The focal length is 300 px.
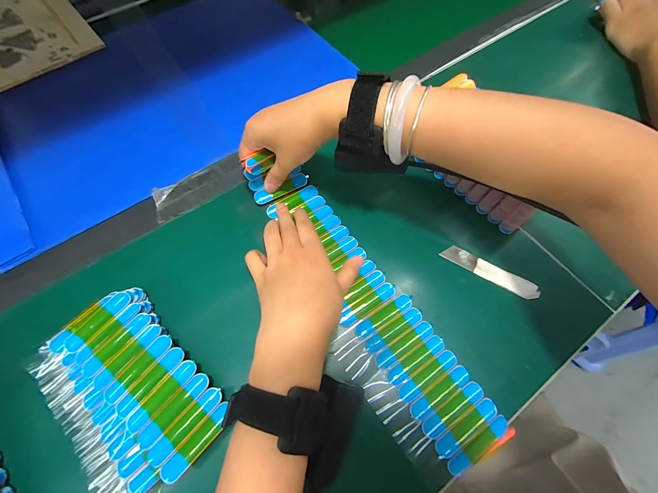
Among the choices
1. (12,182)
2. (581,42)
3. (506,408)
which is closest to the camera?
(506,408)

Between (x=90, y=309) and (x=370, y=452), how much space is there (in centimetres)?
27.0

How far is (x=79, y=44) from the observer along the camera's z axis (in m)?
0.46

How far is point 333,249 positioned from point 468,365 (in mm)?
166

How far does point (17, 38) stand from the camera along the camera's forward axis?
460 millimetres

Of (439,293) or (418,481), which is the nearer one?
(418,481)

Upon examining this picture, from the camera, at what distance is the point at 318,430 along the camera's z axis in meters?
0.20

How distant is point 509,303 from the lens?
0.30 m

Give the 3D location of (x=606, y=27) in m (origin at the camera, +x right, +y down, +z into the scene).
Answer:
(0.436, -0.345, 0.472)

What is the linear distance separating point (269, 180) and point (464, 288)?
0.755ft

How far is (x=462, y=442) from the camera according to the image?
0.803 ft

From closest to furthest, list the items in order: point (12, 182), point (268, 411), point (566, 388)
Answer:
point (268, 411) < point (12, 182) < point (566, 388)

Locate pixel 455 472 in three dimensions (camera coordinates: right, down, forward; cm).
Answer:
(9.9, 17.7, 23.5)

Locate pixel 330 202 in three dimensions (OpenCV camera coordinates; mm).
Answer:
(2, -50, 339)

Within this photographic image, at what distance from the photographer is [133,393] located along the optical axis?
0.789ft

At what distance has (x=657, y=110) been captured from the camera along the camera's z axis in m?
0.39

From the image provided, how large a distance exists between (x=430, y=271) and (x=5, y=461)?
39.3 centimetres

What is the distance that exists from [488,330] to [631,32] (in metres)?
0.52

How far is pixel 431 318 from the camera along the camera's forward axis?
287 mm

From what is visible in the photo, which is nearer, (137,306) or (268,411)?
(268,411)

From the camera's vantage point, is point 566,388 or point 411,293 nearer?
point 411,293

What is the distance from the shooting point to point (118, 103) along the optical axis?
0.42 m

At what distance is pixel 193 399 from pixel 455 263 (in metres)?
0.27
